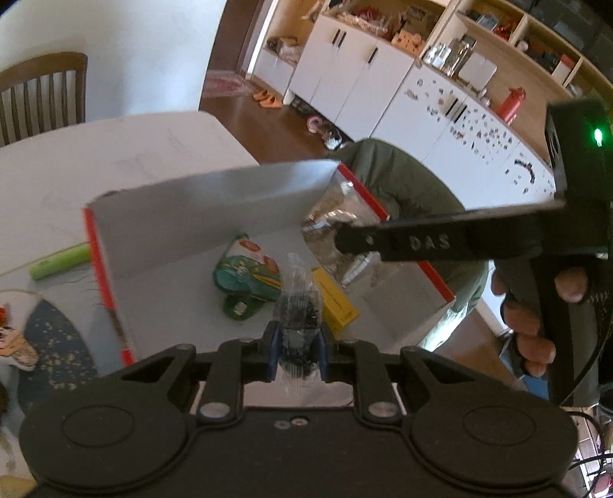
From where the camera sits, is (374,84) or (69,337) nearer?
(69,337)

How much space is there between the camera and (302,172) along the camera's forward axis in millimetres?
290

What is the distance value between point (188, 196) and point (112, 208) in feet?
0.216

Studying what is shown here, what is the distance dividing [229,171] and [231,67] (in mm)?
2835

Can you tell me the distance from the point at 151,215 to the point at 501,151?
5.294 feet

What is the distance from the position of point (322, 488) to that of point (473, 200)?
1705 millimetres

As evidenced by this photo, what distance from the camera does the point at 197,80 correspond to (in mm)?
958

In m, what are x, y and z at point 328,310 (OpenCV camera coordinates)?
(0.026, 0.044, 0.273)

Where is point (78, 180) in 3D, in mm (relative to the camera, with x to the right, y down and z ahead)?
(-293, -110, 279)

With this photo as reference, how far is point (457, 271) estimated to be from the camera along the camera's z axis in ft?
1.718

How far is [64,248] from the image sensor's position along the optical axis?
0.752 feet

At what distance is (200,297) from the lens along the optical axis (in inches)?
10.37

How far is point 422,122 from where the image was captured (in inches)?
56.41

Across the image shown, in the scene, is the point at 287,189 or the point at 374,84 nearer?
the point at 287,189

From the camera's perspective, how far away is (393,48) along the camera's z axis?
1.328 metres

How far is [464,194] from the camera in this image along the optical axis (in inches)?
55.58

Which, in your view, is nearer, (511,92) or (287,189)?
(287,189)

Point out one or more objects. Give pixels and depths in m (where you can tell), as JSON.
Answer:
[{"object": "foil bag", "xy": [330, 233]}, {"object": "box", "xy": [191, 214], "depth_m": 0.241}, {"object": "small clear packet", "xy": [298, 306]}, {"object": "green patterned pouch", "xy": [247, 277], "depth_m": 0.246}, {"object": "yellow block", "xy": [335, 302], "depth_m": 0.280}, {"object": "green stick", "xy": [59, 262], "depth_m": 0.209}]
